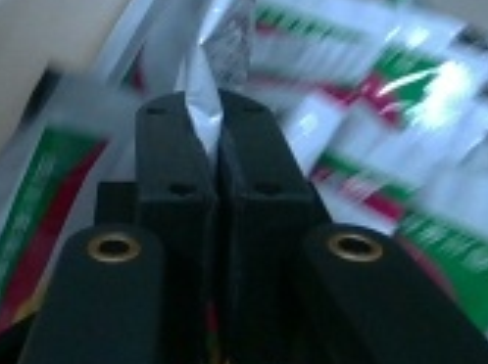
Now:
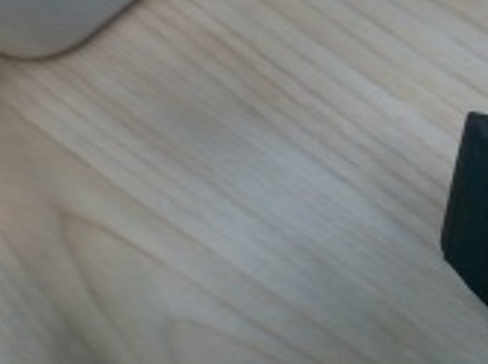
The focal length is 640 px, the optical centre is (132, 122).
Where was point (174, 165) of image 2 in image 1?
out of view
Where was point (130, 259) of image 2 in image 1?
out of view
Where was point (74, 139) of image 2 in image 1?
out of view
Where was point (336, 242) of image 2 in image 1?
out of view
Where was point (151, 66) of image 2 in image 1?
out of view
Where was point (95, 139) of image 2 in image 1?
out of view
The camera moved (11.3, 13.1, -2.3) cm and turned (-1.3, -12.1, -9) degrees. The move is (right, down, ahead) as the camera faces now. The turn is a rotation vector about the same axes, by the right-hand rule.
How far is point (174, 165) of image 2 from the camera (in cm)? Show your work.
Same point in image 1: out of view, so can't triangulate
Depth by eye ≈ 13.7 cm
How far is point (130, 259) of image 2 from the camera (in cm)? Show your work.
Same point in image 1: out of view, so can't triangulate
Depth by eye ≈ 12.6 cm
